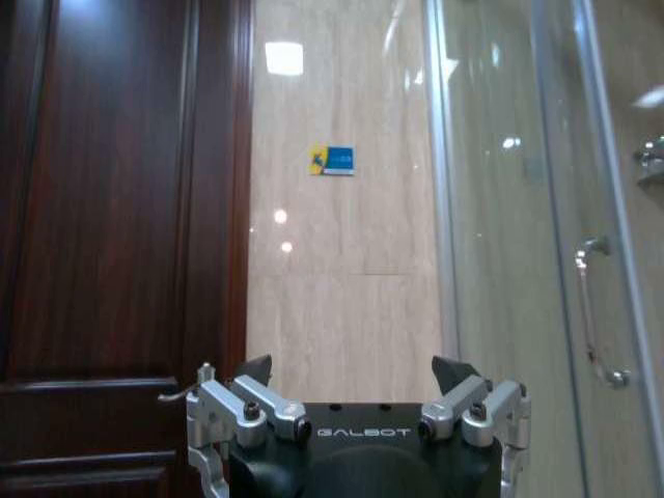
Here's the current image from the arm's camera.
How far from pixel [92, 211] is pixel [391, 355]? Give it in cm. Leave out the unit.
86.1
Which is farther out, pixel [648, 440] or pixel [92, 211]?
pixel [92, 211]
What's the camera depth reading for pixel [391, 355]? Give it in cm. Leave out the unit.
85.7
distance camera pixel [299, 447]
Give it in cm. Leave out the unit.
12.5
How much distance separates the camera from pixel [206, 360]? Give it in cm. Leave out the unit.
90.3
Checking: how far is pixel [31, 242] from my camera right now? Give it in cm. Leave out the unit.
90.1
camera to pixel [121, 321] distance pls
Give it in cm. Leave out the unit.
89.9
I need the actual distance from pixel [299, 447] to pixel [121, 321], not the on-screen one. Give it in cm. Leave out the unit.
95.4
